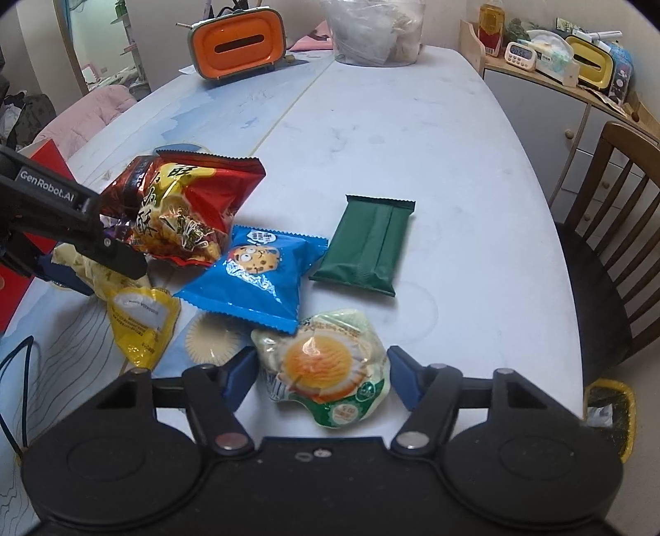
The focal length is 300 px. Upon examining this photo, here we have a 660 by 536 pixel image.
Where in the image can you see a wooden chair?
[610,230]

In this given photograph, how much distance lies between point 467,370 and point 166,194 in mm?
211

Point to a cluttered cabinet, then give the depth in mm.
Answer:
[536, 98], 478 mm

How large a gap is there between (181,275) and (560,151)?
841 mm

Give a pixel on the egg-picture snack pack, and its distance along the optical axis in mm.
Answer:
(325, 366), 122 mm

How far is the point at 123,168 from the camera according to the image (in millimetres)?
344

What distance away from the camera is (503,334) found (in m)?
0.164

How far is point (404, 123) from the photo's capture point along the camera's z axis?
1.070ft

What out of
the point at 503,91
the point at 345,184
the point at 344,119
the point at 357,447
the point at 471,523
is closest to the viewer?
the point at 471,523

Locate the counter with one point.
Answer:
(392, 123)

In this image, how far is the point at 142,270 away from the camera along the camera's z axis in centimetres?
17.4

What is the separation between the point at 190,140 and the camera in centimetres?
35.5

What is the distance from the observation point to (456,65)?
0.518 meters

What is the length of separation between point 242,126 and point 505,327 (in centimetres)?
37.4

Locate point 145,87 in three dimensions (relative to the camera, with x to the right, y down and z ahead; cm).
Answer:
(-176.3, -191.4, 222.9)

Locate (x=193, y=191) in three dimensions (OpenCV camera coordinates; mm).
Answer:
(-86, -59, 185)

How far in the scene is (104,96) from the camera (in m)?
0.779

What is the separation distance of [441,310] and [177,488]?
0.171m

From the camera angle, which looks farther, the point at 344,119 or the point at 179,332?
the point at 344,119

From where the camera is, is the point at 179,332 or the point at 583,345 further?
the point at 583,345

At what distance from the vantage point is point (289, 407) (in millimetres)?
152
